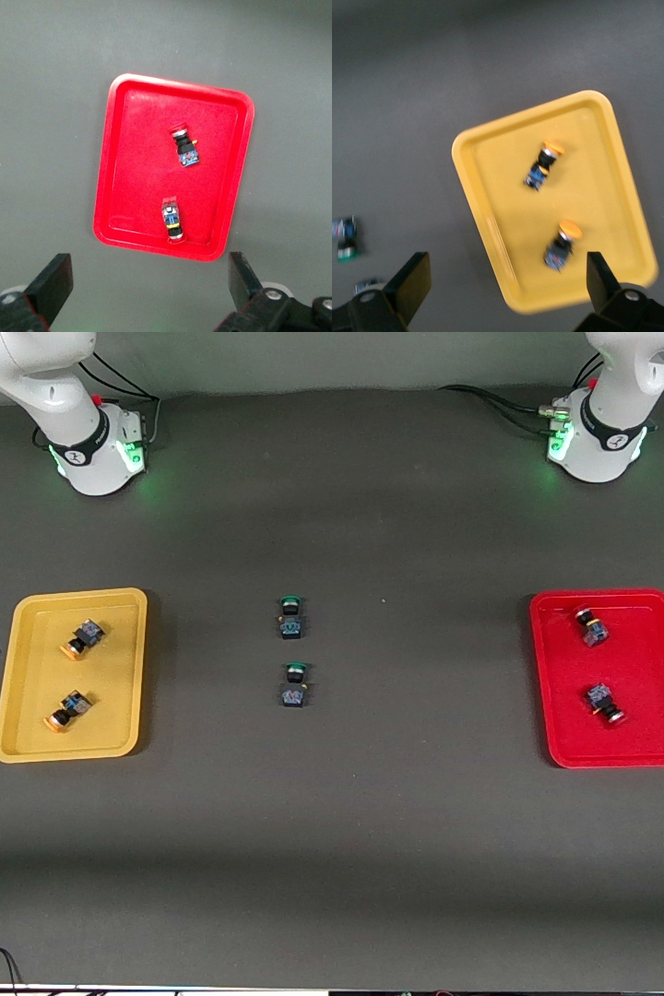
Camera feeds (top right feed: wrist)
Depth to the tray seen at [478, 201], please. Depth: 0.460 metres.
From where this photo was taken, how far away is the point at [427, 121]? It's 0.483 metres away.
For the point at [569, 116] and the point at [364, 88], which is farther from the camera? It would be the point at [364, 88].
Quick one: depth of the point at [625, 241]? It's roughly 0.438 metres from the lens.
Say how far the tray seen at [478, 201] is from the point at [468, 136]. ~0.110 metres
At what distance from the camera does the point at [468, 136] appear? The depth is 0.438 metres.
